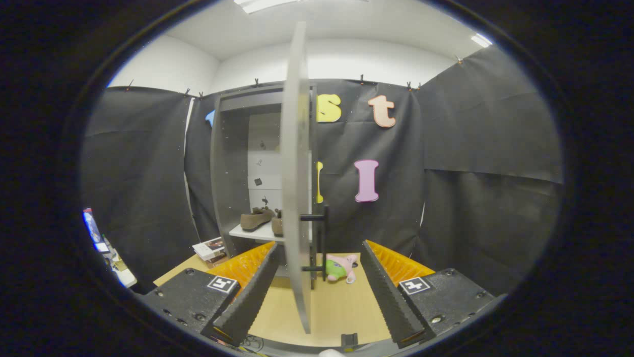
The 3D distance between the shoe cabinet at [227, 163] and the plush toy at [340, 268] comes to 741 mm.
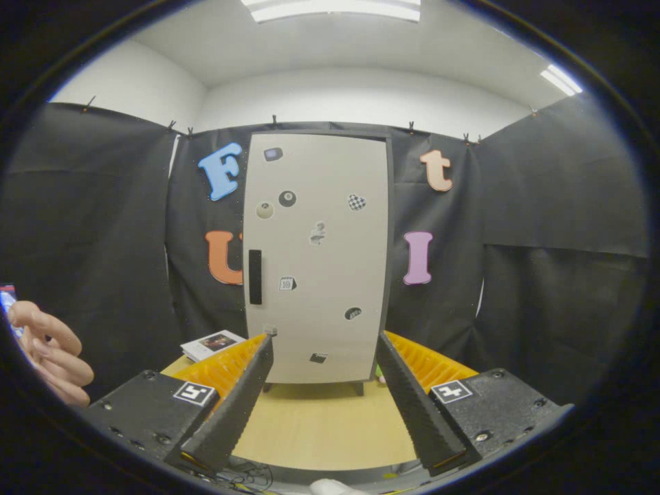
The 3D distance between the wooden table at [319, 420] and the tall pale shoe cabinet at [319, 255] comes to 575 mm.
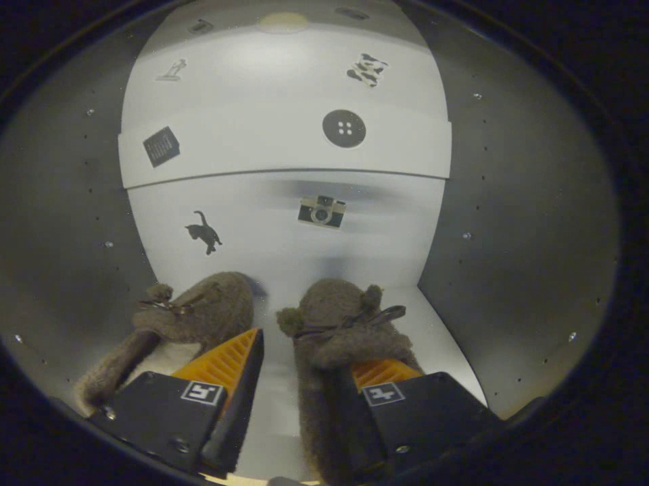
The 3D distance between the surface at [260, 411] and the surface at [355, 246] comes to 204 mm.
